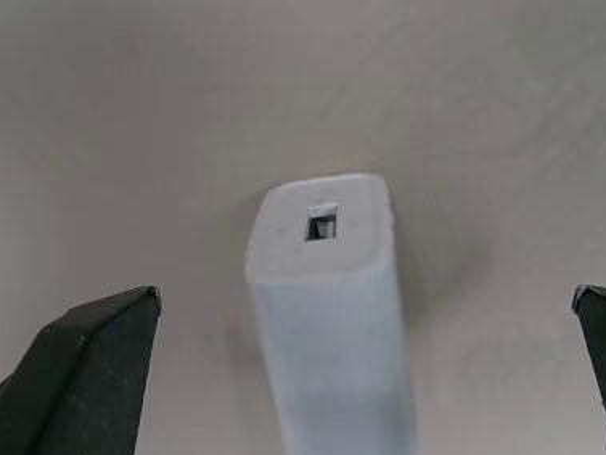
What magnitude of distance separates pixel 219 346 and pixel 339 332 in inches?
1.62

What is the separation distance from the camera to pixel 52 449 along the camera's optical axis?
0.063 m

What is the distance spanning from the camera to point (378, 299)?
91 mm

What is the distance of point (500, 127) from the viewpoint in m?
0.107

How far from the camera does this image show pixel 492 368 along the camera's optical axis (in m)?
0.129

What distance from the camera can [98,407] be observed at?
0.075 metres

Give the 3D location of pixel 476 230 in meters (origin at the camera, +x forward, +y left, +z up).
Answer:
(0.117, -0.032, -0.001)

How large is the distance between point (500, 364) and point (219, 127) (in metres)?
0.074

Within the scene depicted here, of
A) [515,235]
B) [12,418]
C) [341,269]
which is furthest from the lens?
[515,235]

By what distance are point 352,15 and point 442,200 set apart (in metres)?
0.036

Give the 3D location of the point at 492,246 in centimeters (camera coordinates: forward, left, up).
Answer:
(11.8, -3.5, -0.4)

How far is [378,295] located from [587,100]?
0.049 meters

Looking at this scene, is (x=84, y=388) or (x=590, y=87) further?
(x=590, y=87)

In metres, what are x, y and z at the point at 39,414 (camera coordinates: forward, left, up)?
(0.063, 0.027, -0.019)

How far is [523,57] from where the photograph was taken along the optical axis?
0.101 metres

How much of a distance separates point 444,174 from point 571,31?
0.099 feet

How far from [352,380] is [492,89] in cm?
5.2

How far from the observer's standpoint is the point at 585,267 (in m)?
0.118

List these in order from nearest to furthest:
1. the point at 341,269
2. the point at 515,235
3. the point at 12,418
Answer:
the point at 12,418 → the point at 341,269 → the point at 515,235

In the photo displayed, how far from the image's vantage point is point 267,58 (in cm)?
10.5

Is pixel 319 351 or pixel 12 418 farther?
pixel 319 351

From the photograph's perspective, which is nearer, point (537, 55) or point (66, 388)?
point (66, 388)

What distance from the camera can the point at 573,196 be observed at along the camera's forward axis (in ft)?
0.367
